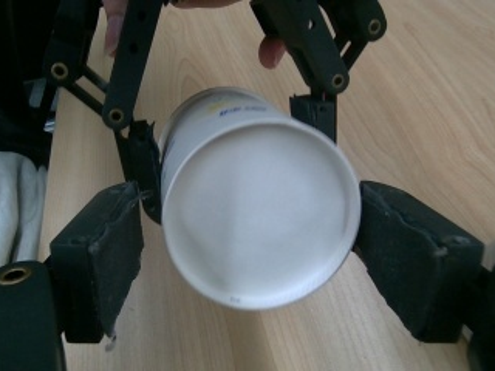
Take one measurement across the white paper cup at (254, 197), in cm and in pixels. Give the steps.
Real size ≈ 5.1 cm
Edge pixels: (163, 201), (358, 194)
Size in pixels = √((358 - 163)² + (201 - 194)²) = 195 px
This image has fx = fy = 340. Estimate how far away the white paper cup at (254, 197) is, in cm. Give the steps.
Depth = focal length · real size / size in pixels = 340 · 5.1 / 195 = 8.9 cm
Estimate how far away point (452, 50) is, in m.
0.300
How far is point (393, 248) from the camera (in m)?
0.078
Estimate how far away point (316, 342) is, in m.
0.179
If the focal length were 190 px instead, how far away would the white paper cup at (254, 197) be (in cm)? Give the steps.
Depth = focal length · real size / size in pixels = 190 · 5.1 / 195 = 5.0 cm
